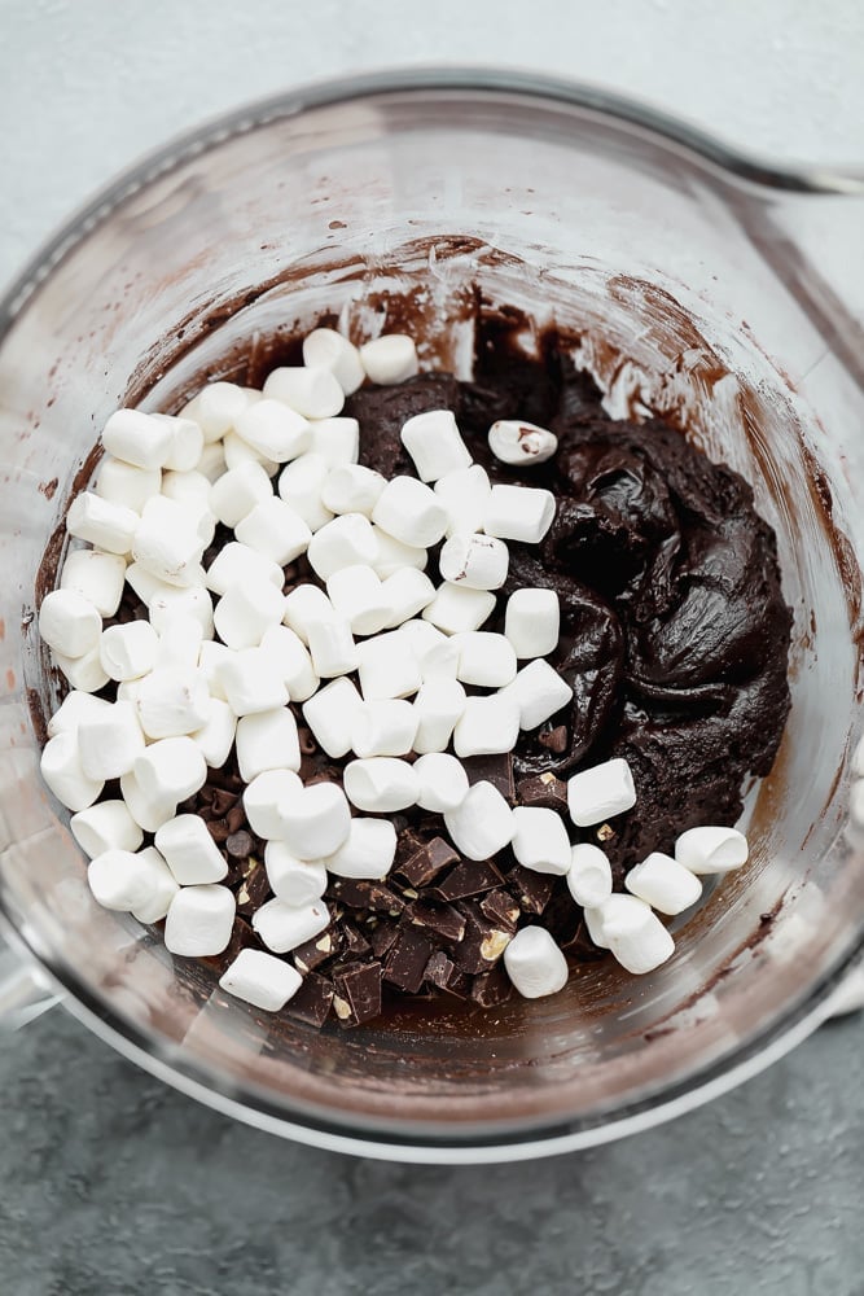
Grasp planning: width of the mini marshmallow at (125,879) in meters? No need to be exact. Just the number.

0.01

Looking at this photo, what's the depth of the mini marshmallow at (125,879) in meters? No need to be exact. Just the number.

0.32

